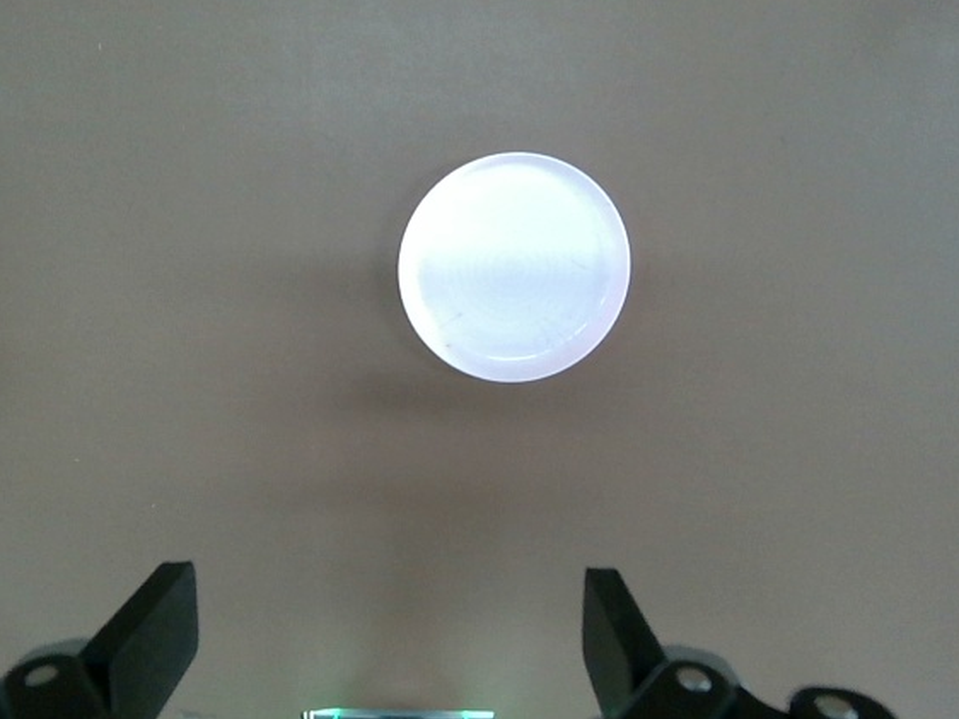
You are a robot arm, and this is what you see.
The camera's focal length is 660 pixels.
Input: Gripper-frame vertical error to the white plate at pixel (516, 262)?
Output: 8.1 centimeters up
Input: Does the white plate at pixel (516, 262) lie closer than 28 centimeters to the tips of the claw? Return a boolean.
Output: False
